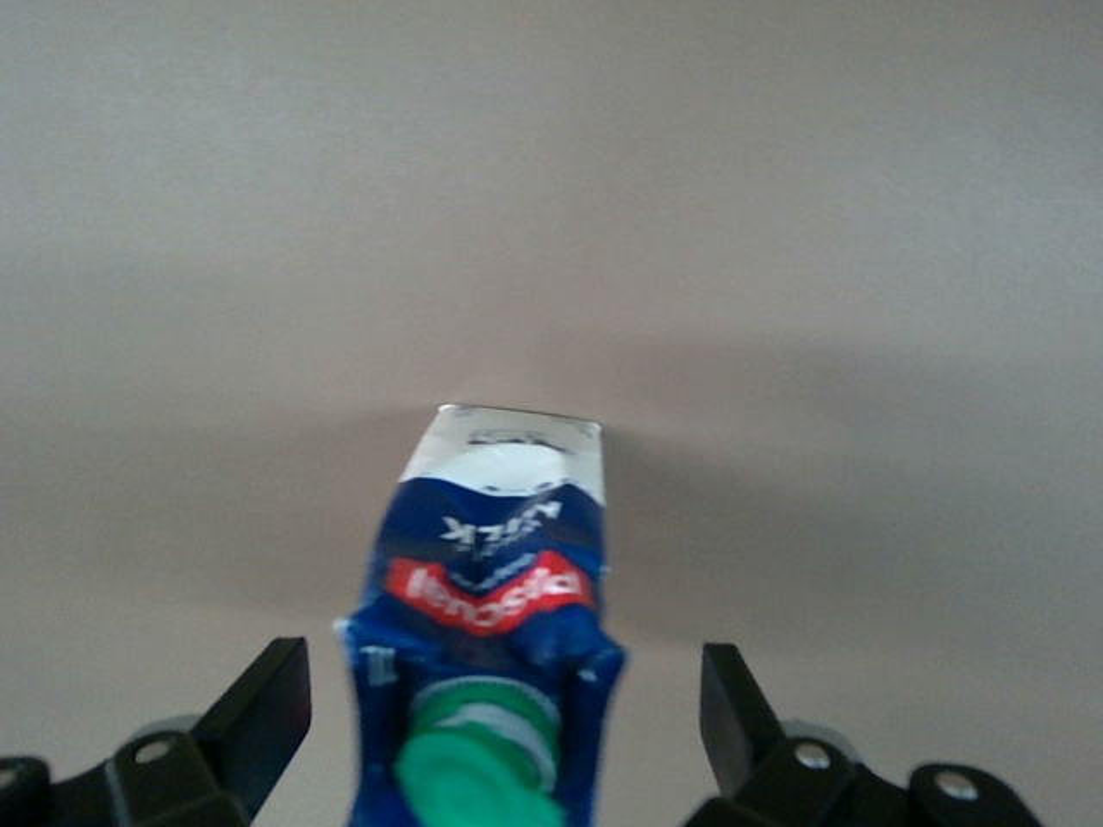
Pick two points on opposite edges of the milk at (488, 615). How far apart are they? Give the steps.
Physical size ≈ 5.3 cm
Edge pixels: (350, 615), (602, 615)
Size in the image = 602 − 350 = 252 px
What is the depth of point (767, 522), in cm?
32.5
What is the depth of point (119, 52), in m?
0.27
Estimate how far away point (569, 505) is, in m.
0.20
